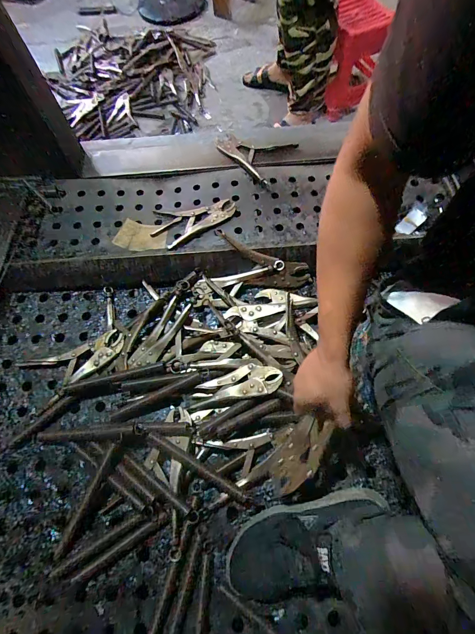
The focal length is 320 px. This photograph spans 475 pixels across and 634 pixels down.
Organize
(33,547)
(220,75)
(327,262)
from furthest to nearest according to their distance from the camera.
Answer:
(220,75) > (33,547) > (327,262)

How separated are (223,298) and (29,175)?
615 mm

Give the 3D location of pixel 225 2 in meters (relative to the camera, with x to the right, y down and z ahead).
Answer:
(-0.068, -1.715, 1.753)

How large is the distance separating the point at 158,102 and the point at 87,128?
1.085ft

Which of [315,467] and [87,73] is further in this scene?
[87,73]

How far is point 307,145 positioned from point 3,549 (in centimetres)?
109.9

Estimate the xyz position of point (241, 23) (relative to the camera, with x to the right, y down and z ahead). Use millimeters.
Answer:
(21, -1573, 1722)

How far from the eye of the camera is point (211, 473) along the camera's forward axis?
0.564 m

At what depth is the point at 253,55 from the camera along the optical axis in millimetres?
1560

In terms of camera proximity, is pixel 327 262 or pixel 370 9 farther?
pixel 370 9

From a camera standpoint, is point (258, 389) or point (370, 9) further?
point (370, 9)

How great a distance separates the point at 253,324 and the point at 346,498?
13.35 inches

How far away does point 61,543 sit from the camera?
550mm

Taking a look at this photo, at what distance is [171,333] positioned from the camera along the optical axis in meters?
0.648

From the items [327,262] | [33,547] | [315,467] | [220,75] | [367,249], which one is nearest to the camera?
[367,249]

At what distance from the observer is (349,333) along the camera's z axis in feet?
1.346

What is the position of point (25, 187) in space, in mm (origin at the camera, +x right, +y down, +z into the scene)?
(-538, -328, 813)

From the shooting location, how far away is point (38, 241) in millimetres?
769

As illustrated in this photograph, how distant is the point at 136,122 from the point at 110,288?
1.018m

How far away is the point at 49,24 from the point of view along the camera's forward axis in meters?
1.692

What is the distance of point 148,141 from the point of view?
928 mm

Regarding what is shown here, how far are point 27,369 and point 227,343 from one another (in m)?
0.417

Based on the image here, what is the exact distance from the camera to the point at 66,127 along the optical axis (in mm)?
844
